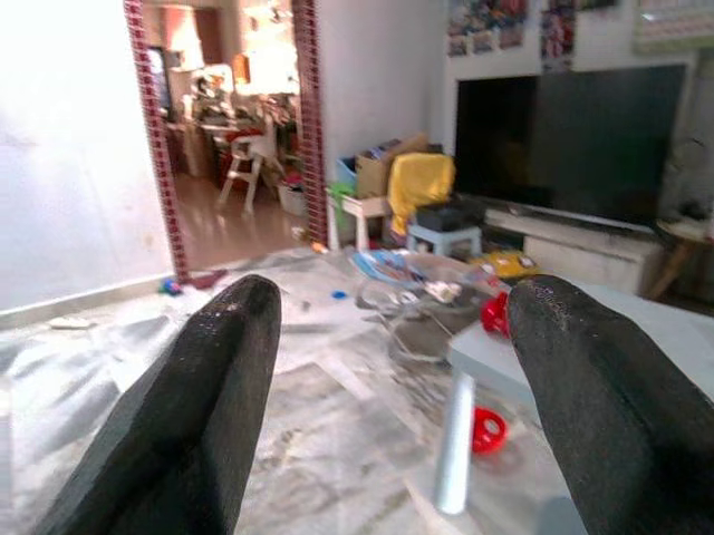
Determine the distance from pixel x=316, y=507 to pixel x=481, y=354. (Unit: cm) No need to be exact.
Around 58 cm
Tell me the distance between pixel x=465, y=477 and pixel x=547, y=344. (Unit: cm) No need to be exact.
Around 108 cm
What's nearer the camera in this picture, pixel x=585, y=490 or pixel x=468, y=426?
Pixel x=585, y=490
When you look at this photo, can you tell me which of the two, pixel x=481, y=354 or pixel x=575, y=445, is positioned farther away from the camera that took it?
Pixel x=481, y=354
How far is pixel x=468, y=426 to pixel x=575, y=445 (cm)? No need to be exact.
Around 97 cm
